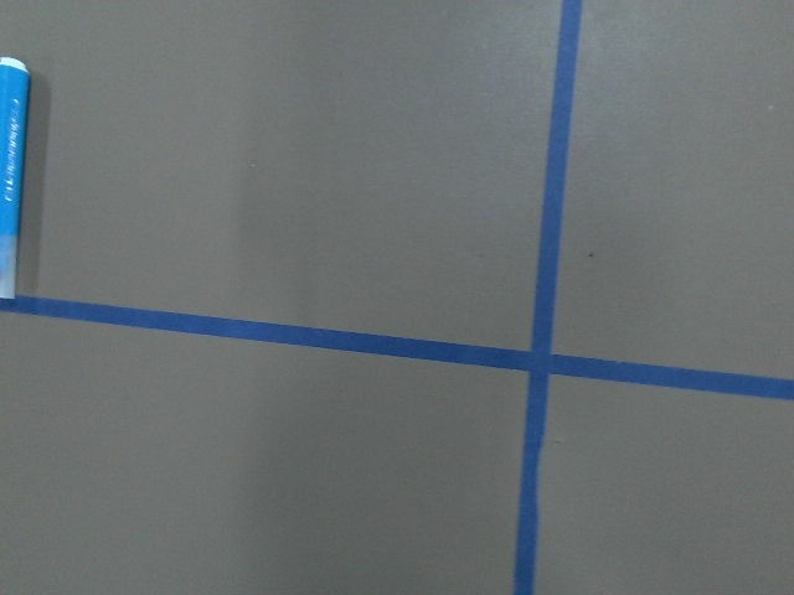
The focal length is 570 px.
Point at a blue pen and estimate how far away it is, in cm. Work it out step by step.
Position in the image: (15, 79)
Endpoints: (14, 60), (14, 296)
Size in the image = 296 - 60 = 236 px
True size ~ 13.4 cm
Distance = focal length * true size / size in the image = 570 * 13.4 / 236 = 32.4 cm
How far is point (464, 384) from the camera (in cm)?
29.6
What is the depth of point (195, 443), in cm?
31.1
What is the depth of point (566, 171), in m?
0.295
